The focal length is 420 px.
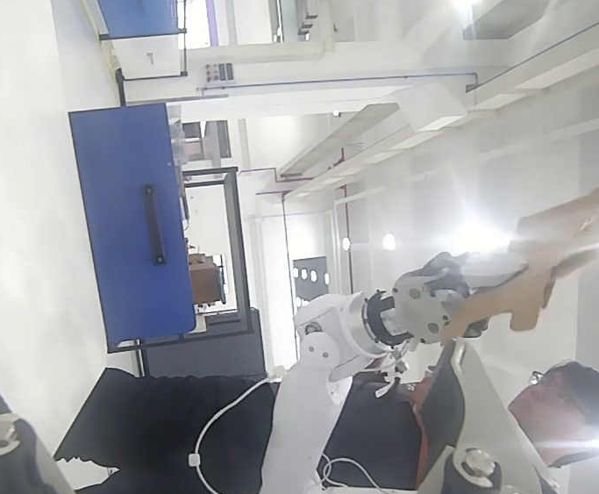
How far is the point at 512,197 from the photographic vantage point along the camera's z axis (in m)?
6.304

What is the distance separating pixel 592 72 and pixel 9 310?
6291 mm

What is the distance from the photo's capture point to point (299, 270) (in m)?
7.709

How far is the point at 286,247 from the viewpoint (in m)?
7.645

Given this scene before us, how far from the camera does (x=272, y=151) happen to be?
7.593 m

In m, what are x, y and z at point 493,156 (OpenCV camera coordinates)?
(2.684, -1.229, 6.496)

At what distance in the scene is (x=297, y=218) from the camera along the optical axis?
7877 mm

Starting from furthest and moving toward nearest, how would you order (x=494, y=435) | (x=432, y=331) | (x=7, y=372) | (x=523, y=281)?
1. (x=432, y=331)
2. (x=523, y=281)
3. (x=7, y=372)
4. (x=494, y=435)

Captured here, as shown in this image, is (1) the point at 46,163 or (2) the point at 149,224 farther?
(2) the point at 149,224

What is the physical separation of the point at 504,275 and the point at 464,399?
282 millimetres

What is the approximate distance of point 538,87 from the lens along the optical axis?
5.727 m

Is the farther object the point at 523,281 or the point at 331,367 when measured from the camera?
the point at 331,367

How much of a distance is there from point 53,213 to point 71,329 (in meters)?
0.137

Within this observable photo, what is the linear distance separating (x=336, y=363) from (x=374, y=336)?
68 millimetres

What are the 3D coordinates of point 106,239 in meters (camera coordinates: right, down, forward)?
(-0.318, -0.016, 0.670)

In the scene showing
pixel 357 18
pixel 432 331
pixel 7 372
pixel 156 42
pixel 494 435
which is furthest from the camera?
pixel 357 18

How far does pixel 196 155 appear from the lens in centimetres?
712.6

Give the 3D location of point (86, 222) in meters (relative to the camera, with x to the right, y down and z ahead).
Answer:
(-0.329, -0.042, 0.628)

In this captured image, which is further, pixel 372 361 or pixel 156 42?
pixel 156 42

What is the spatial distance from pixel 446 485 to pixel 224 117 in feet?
22.020

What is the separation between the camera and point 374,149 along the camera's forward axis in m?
7.395

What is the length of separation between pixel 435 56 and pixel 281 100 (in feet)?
7.054

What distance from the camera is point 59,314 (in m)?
0.422
